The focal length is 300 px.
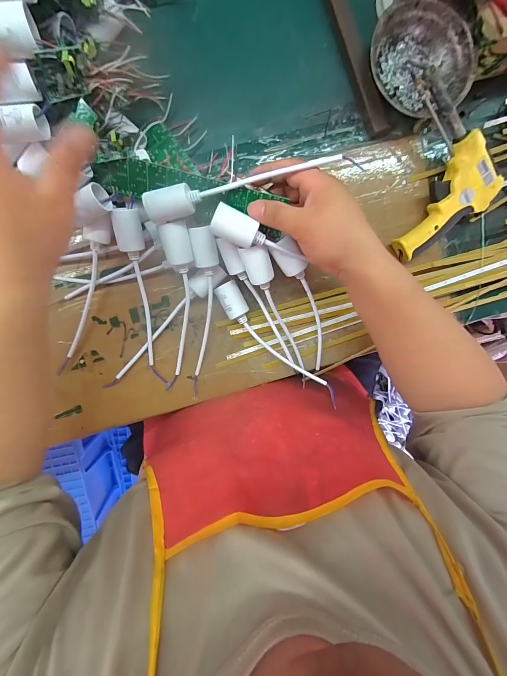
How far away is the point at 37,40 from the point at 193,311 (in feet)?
0.885

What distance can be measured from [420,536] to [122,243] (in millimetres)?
374

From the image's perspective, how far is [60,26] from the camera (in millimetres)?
282

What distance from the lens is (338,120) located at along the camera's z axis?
38.3 centimetres

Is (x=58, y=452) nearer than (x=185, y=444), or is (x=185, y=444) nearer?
(x=185, y=444)

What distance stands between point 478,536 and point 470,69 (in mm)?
487

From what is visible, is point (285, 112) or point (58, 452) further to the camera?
point (58, 452)

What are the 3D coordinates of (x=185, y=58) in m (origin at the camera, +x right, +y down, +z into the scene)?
(-0.081, -0.332, 0.360)

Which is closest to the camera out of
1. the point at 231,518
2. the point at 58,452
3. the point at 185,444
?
the point at 231,518

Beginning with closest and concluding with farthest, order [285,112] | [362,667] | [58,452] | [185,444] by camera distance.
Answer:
1. [362,667]
2. [185,444]
3. [285,112]
4. [58,452]

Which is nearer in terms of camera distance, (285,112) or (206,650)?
(206,650)

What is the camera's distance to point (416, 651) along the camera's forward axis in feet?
0.532

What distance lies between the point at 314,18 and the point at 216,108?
0.160m

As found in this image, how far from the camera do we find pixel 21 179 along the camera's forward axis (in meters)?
0.201

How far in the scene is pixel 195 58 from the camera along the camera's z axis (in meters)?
0.363

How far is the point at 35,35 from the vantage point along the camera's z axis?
0.810 feet

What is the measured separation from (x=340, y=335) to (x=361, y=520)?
237 mm

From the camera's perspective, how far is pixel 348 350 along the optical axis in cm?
41.1

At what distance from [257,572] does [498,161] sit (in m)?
0.553

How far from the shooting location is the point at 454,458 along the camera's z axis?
0.278m

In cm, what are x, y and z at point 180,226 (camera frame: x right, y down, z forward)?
(-7.7, -11.7, 31.7)

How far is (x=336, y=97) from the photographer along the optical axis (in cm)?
37.9

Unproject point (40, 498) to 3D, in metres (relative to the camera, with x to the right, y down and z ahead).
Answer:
(-0.195, 0.147, 0.278)
